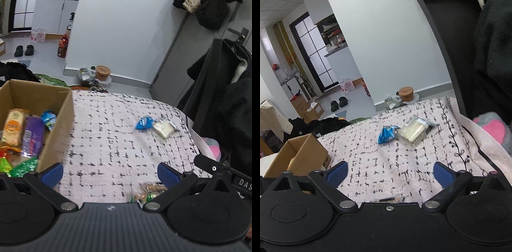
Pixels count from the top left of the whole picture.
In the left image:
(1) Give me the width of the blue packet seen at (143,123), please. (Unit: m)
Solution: 0.037 m
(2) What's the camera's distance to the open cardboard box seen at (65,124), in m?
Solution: 0.259 m
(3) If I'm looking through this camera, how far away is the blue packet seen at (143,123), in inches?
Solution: 14.3 in
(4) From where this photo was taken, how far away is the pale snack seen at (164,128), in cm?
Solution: 38.5 cm
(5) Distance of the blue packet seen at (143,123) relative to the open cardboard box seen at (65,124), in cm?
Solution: 19.7 cm
